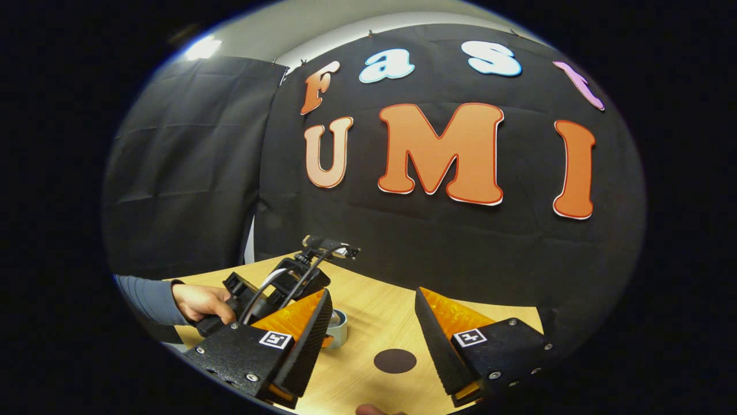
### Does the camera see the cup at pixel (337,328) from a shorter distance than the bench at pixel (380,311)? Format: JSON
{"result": true}

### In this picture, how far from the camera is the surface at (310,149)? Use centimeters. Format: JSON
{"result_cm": 78.4}

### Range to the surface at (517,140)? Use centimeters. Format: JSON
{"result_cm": 32.9}

